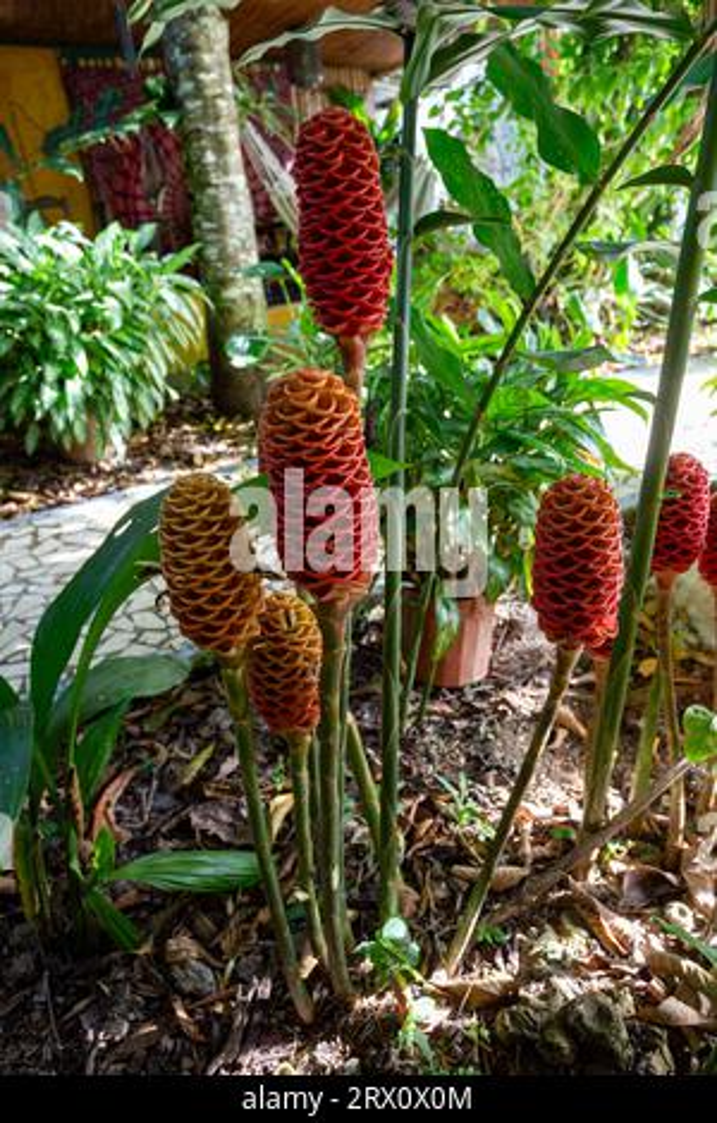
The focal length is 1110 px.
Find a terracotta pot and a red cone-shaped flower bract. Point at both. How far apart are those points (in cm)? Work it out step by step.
Terracotta pot: at (462, 646), depth ≈ 178.2 cm
Red cone-shaped flower bract: at (342, 225), depth ≈ 85.6 cm
Offset in the image plane ≈ 43.3 cm
Depth offset = 178.2 - 85.6 = 92.6 cm
Total distance = √(offset in the image plane² + depth offset²) = √(43.3² + 92.6²) = 102.2 cm
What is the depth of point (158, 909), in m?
1.383
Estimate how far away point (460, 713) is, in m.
1.765
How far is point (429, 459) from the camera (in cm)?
171.6
